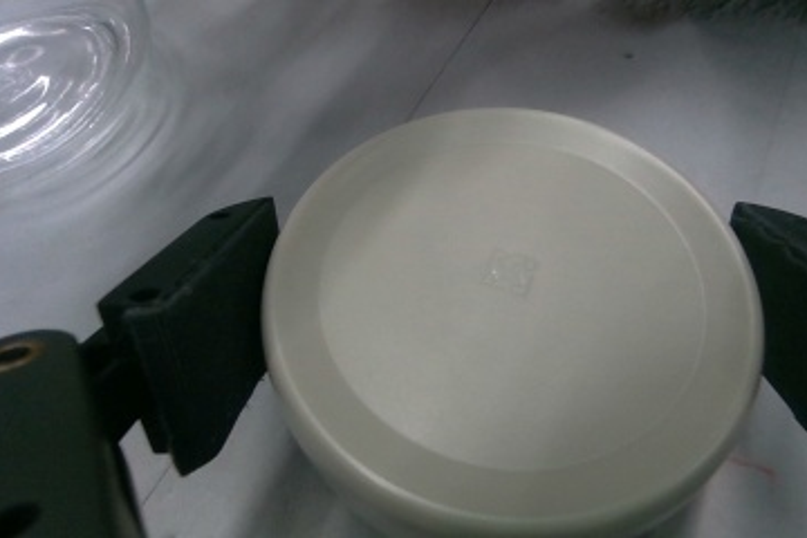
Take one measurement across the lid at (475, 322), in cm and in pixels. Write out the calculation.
Physical span ≈ 7.6 cm
Edges: (263, 322), (761, 322)
Span in pixels = 761 - 263 = 498 px
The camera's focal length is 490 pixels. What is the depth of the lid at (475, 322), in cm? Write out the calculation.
Distance from the camera = focal length * physical span / span in pixels = 490 * 7.6 / 498 = 7.5 cm
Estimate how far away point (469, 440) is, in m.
0.07
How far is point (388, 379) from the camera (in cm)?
7.0
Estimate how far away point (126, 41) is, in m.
0.14
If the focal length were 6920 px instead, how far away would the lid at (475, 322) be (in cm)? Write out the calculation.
Distance from the camera = focal length * physical span / span in pixels = 6920 * 7.6 / 498 = 105.6 cm
